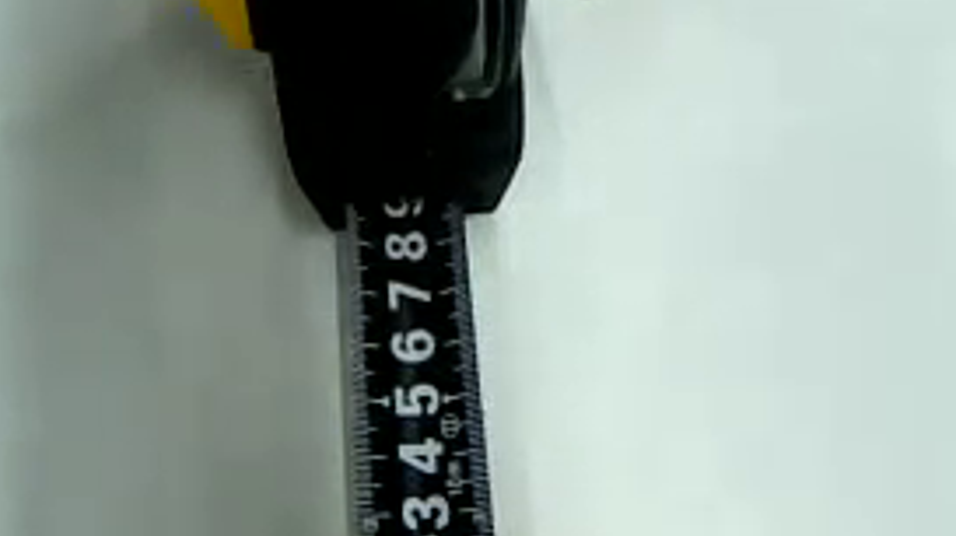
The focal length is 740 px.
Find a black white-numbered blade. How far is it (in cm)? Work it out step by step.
Position in the image: (418, 474)
Opposite edges: (346, 456), (486, 443)
Size in pixels = √((486 − 346)² + (456 − 443)²) = 141 px
True size ≈ 2.4 cm
Depth = focal length × true size ÷ size in pixels = 740 × 2.4 ÷ 141 = 12.6 cm
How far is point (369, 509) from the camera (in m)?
0.119
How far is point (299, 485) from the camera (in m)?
0.138
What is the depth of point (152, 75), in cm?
17.4
